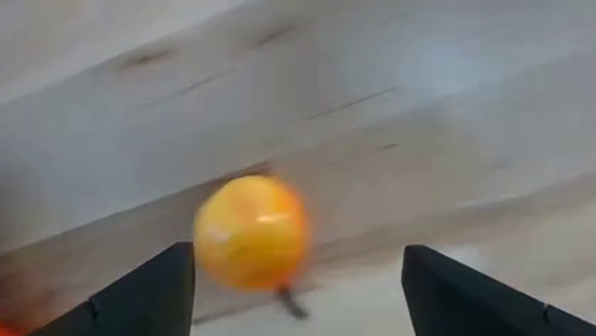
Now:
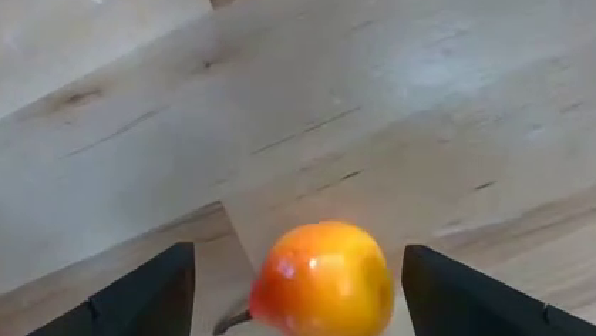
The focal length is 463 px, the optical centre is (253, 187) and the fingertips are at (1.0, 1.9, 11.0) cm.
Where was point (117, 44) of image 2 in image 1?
[187, 15]
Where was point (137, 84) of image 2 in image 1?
[201, 51]
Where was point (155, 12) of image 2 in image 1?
out of view
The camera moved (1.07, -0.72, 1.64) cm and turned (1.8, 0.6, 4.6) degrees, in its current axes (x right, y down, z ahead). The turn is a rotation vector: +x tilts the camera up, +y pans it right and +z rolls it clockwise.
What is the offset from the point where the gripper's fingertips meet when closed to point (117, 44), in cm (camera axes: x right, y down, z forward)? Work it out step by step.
Same point in image 1: (187, 15)
Lens distortion: small
Without the rotation = (187, 15) rotated by (-1.8, -0.6, -4.6) degrees = (170, 37)
Disparity in x = 170 - 117 = 53 px
Pixels from centre = 170 - 253 = -83 px
Depth = (focal length * move right - pixels from centre * move ahead) / disparity = (463 * 1.07 - (-83) * 1.64) / 53 = (495.41 - (-136.12)) / 53 = 631.53 / 53 = 11.9 cm
Right of the camera = (x - centre x) * depth / focal length = (117 - 253) * 11.9 / 463 = -3.5 cm
Down from the camera = (y - centre y) * depth / focal length = (44 - 187) * 11.9 / 463 = -3.7 cm
From the fingertips = (right, down, depth) - fingertips = (-3.5, -3.7, 11.9) - (1.0, 1.9, 11.0) = (-4.5, -5.6, 0.9) cm
Would the fingertips close on that exact spot? no
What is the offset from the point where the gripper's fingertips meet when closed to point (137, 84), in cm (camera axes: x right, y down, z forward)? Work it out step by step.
Same point in image 1: (201, 51)
Lens distortion: small
Without the rotation = (201, 51) rotated by (-1.8, -0.6, -4.6) degrees = (186, 71)
Disparity in x = 186 - 137 = 49 px
Pixels from centre = 186 - 253 = -67 px
Depth = (focal length * move right - pixels from centre * move ahead) / disparity = (463 * 1.07 - (-67) * 1.64) / 49 = (495.41 - (-109.88)) / 49 = 605.29 / 49 = 12.4 cm
Right of the camera = (x - centre x) * depth / focal length = (137 - 253) * 12.4 / 463 = -3.1 cm
Down from the camera = (y - centre y) * depth / focal length = (84 - 187) * 12.4 / 463 = -2.8 cm
From the fingertips = (right, down, depth) - fingertips = (-3.1, -2.8, 12.4) - (1.0, 1.9, 11.0) = (-4.1, -4.7, 1.4) cm
Would the fingertips close on that exact spot? no
